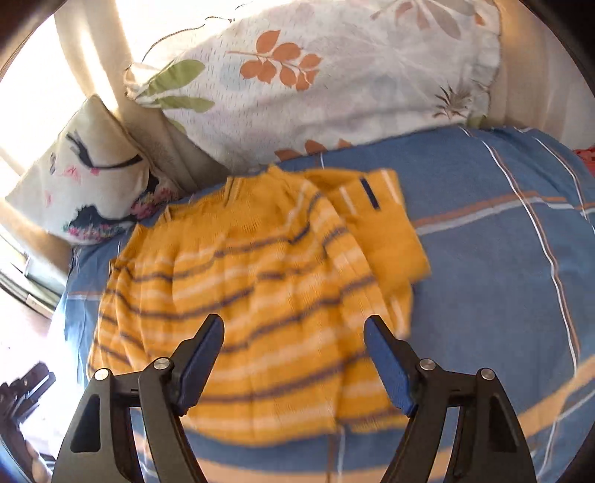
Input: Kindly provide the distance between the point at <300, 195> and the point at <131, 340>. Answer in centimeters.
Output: Approx. 22.5 centimeters
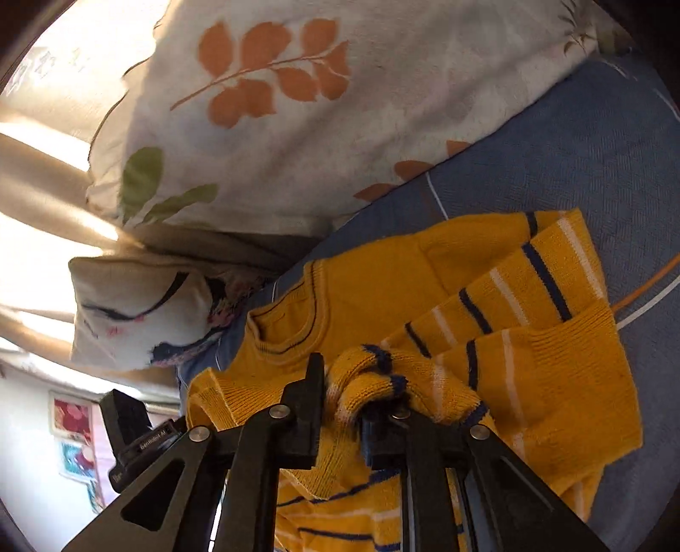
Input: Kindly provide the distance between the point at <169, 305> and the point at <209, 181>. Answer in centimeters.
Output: Approx. 17.5 centimeters
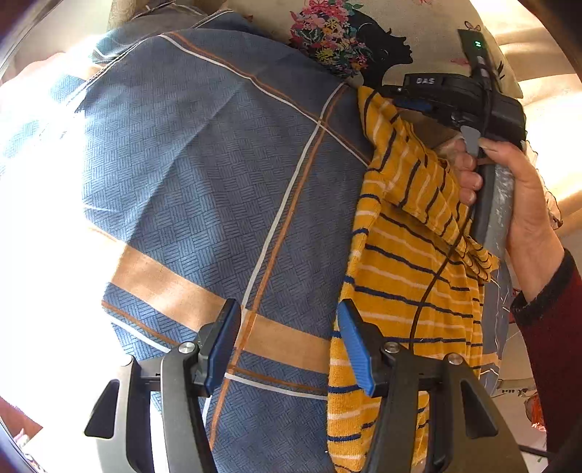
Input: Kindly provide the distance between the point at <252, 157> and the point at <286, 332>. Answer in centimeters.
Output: Approx. 13.1 centimeters
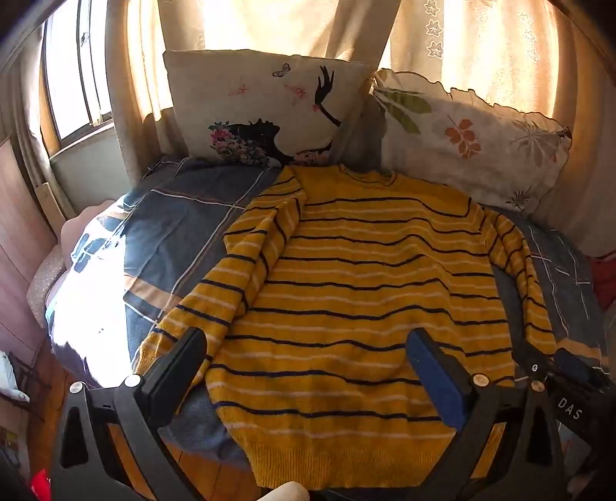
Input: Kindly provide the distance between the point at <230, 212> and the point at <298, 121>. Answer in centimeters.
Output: Approx. 20.0 centimeters
